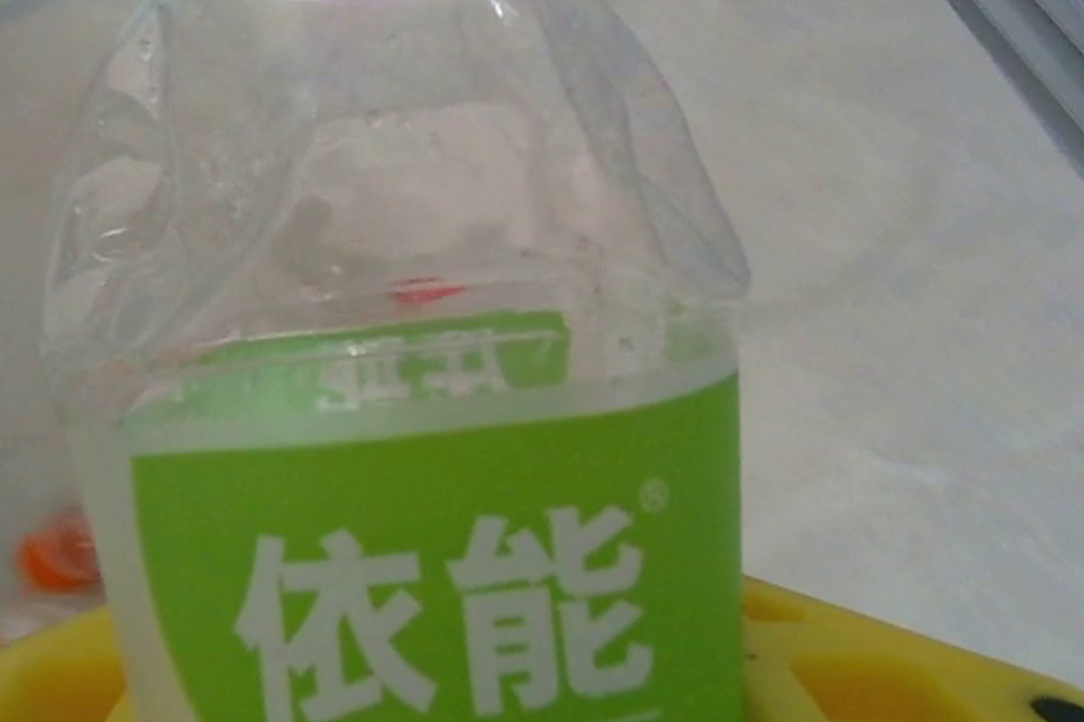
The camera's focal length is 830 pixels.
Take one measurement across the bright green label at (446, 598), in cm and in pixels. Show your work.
Actual size: about 4.1 cm
Edge pixels: (155, 607), (737, 590)
Size in the image = sqrt((737 - 155)^2 + (607 - 590)^2) = 582 px
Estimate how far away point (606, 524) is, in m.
0.054
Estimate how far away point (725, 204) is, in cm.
33.7
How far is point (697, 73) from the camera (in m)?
0.359
